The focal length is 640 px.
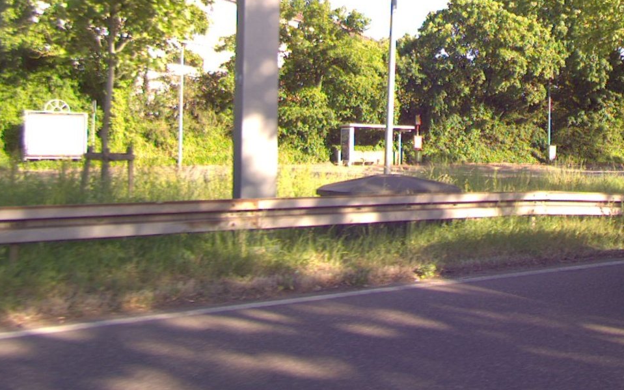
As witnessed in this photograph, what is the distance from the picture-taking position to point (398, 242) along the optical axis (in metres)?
7.79

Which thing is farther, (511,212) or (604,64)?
(604,64)

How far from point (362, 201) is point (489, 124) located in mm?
37419

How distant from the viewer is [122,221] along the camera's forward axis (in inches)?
255

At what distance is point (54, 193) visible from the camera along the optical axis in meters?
7.17

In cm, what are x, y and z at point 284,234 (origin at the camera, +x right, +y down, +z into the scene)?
(-32, 47, 843)

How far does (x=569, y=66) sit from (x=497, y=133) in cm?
647

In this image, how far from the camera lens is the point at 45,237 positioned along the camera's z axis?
6173mm

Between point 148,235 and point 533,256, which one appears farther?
point 533,256

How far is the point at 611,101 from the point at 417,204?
40.6 meters

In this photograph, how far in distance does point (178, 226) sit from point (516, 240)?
3.85 meters

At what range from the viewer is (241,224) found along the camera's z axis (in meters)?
6.84

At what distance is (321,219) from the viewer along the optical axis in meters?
7.16

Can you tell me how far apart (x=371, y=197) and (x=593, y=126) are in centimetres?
4345

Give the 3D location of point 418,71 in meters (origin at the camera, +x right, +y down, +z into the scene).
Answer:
(6.39, -7.11, 37.91)

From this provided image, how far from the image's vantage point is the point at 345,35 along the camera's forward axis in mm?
35711

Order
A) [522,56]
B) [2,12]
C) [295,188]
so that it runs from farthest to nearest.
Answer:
[522,56] > [2,12] > [295,188]

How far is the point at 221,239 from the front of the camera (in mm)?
6747

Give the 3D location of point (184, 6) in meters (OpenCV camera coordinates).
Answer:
(-1.90, -2.76, 9.93)

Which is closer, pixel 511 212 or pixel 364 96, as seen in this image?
pixel 511 212

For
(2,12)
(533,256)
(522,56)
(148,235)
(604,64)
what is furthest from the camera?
(604,64)

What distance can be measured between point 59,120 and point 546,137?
1205 inches

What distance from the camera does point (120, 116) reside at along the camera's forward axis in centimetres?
3447
